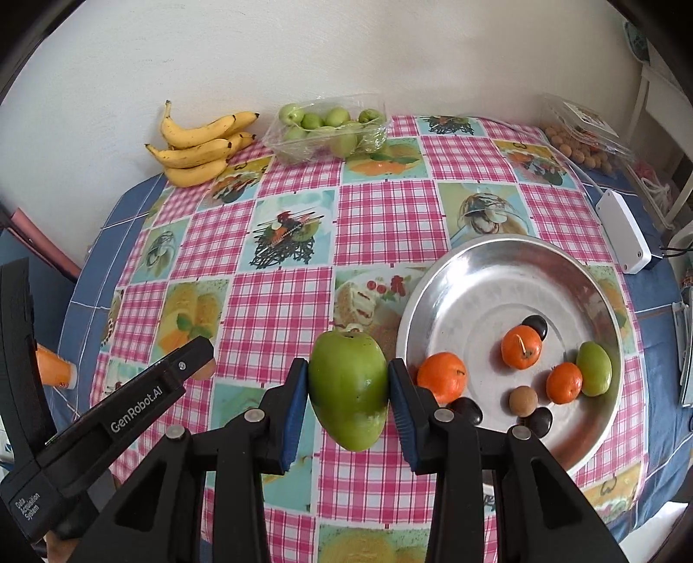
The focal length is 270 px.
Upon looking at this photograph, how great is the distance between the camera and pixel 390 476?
0.601ft

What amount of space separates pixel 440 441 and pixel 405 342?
0.130 m

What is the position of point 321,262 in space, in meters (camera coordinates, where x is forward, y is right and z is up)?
(0.286, -0.026, 0.038)

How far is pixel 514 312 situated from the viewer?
22.1cm

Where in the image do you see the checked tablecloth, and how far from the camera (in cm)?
(277, 303), 27.5 cm

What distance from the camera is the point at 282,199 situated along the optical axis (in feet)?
1.115

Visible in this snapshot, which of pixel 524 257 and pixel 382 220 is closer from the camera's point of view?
pixel 524 257

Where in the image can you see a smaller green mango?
[594,368]

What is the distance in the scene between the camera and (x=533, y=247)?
213mm

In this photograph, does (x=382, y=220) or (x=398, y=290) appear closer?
(x=398, y=290)

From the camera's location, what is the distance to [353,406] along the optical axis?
0.101 metres

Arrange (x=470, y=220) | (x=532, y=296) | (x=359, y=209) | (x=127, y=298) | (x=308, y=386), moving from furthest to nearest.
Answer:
(x=127, y=298)
(x=359, y=209)
(x=470, y=220)
(x=532, y=296)
(x=308, y=386)

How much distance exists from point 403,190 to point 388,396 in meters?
0.271

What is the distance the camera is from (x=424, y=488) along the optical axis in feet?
0.566

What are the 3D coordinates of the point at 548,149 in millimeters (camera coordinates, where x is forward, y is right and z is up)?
(307, 355, 259)

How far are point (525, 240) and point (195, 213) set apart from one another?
18.24 inches

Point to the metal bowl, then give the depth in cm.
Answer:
(467, 269), 23.3 cm

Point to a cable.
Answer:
[676, 250]

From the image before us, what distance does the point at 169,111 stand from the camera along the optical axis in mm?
339

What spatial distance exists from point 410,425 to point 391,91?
1.619 ft

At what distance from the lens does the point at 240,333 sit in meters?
0.268
